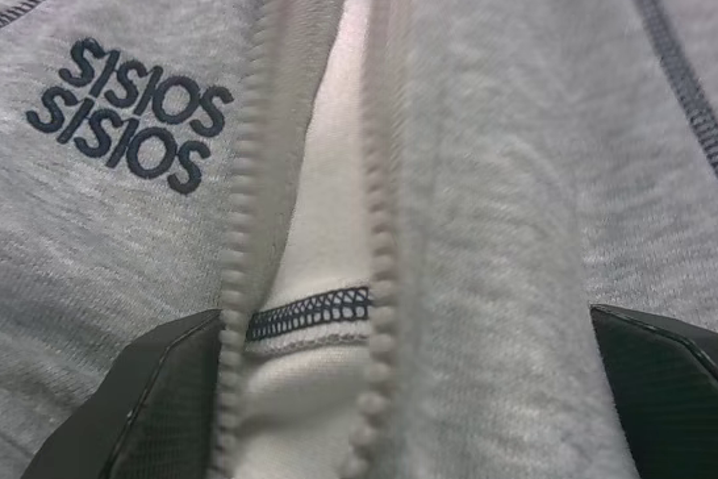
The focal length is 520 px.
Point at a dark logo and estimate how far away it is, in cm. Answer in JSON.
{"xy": [178, 100], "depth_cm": 11.5}
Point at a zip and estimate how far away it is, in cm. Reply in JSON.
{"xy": [267, 87], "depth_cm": 11.2}
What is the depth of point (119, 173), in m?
0.109
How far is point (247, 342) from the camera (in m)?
0.094
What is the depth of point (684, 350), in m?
0.070
